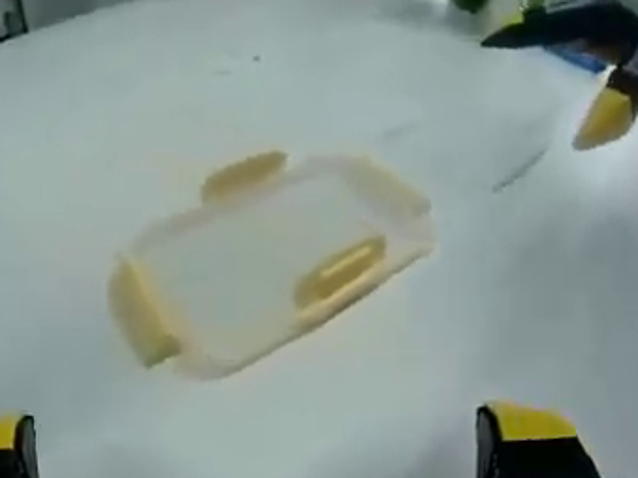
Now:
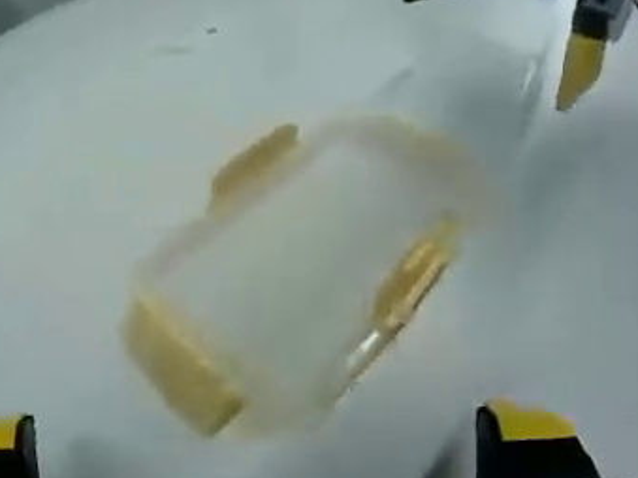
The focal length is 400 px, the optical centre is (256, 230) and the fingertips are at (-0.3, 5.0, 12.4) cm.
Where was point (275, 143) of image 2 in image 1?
[262, 165]
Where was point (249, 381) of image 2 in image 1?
[189, 334]
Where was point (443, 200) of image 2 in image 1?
[386, 232]
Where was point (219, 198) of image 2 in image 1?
[204, 201]
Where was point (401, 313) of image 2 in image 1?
[318, 310]
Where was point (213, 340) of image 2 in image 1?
[171, 301]
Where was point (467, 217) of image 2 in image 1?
[408, 252]
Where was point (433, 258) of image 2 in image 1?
[358, 275]
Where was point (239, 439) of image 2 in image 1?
[173, 376]
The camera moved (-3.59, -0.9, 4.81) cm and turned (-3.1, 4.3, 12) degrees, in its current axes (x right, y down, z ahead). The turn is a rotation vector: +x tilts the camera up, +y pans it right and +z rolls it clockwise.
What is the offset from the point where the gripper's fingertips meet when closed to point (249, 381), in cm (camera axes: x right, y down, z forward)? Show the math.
Match in image 1: (189, 334)
Lens distortion: small
Without the rotation = (189, 334) rotated by (3.1, -4.3, -12) degrees = (180, 327)
Shift in x = 180 - 249 = -69 px
Pixels from centre = 180 - 256 = -76 px
Depth = (focal length × move right - pixels from centre × move ahead) / shift = (400 × (-3.59) - (-76) × 4.81) / (-69) = (-1436 - (-365.56)) / (-69) = -1070.44 / (-69) = 15.5 cm
Right of the camera ≈ -0.3 cm
Down from the camera ≈ 6.1 cm
Offset = (right, down, depth) - fingertips = (-0.3, 6.1, 15.5) - (-0.3, 5.0, 12.4) = (0.0, 1.1, 3.1) cm
Between the fingers? no
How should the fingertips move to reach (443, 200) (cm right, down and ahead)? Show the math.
Match in image 1: (386, 232)
Lens distortion: too large to triangulate
Estimated depth ≈ 20.3 cm
Right of the camera ≈ 10.3 cm
Down from the camera ≈ -1.7 cm
Offset = (right, down, depth) - fingertips = (10.3, -1.7, 20.3) - (-0.3, 5.0, 12.4) = (10.6, -6.7, 7.9) cm
Between the fingers? no
